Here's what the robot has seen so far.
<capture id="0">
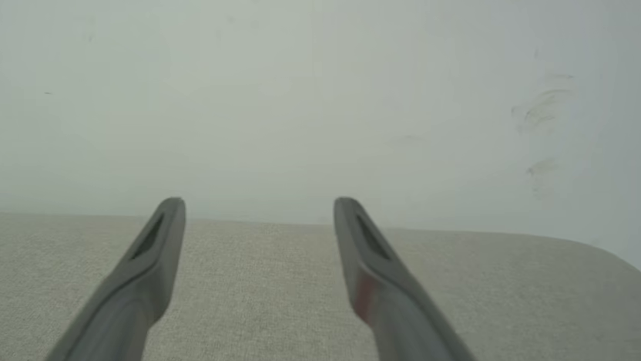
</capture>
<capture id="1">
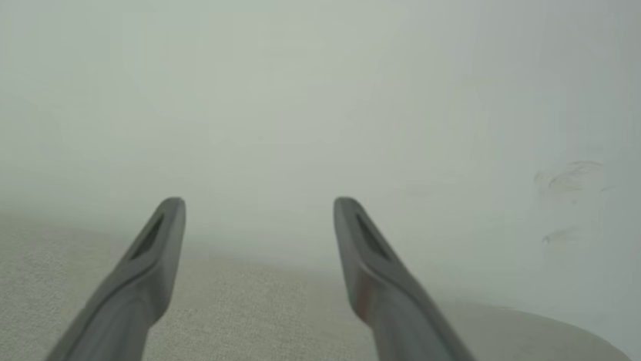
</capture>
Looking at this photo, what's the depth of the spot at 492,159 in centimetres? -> approximately 60.1 cm
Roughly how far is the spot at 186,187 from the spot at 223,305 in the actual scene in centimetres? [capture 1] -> approximately 31.3 cm
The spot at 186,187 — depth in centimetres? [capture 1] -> approximately 66.0 cm
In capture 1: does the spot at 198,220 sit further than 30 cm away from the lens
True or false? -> true
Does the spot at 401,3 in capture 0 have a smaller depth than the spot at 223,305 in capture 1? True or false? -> false
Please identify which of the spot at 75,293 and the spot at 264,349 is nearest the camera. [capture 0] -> the spot at 264,349
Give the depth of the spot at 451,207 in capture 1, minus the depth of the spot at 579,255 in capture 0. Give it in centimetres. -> 16.7 cm
